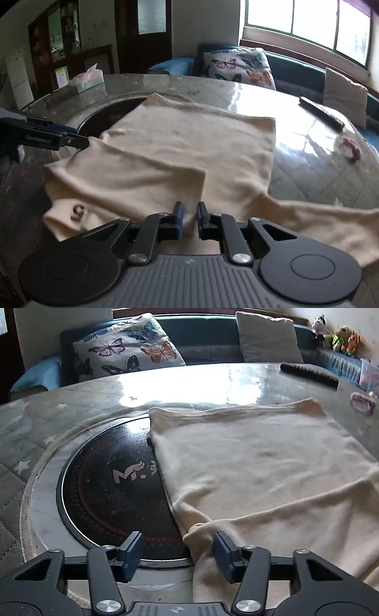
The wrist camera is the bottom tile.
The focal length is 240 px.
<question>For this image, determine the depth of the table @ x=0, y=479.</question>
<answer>Along the camera's viewing axis, the table @ x=0, y=479 is 234 millimeters out.</answer>
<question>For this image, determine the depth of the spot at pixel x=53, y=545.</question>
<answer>Along the camera's viewing axis, the spot at pixel x=53, y=545 is 175 millimeters out.</answer>
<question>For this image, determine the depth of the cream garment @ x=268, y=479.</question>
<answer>Along the camera's viewing axis, the cream garment @ x=268, y=479 is 240 millimeters out.</answer>
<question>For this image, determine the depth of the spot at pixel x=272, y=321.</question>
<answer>Along the camera's viewing axis, the spot at pixel x=272, y=321 is 1705 millimeters out.</answer>
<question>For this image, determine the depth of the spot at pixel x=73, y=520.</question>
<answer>Along the camera's viewing axis, the spot at pixel x=73, y=520 is 199 millimeters out.</answer>
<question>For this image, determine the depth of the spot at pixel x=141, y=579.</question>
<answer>Along the camera's viewing axis, the spot at pixel x=141, y=579 is 159 millimeters out.</answer>
